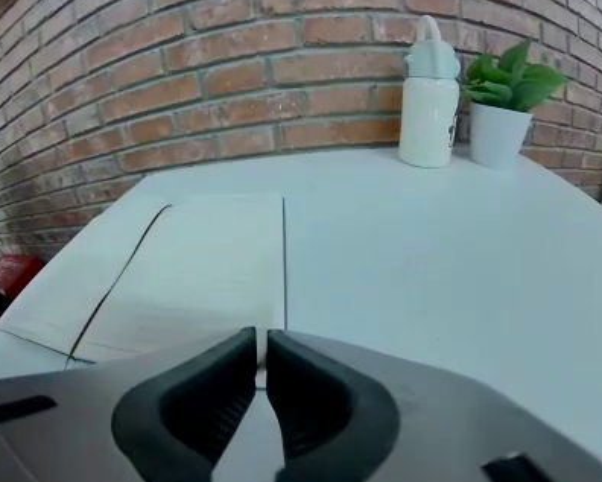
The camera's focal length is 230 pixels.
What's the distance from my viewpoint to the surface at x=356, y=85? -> 35.7 centimetres.
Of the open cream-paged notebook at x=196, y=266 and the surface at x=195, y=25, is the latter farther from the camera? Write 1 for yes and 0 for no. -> 1
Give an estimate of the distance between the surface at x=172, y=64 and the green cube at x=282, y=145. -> I can't find the green cube in this picture.
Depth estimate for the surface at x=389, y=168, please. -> 34.5 centimetres.
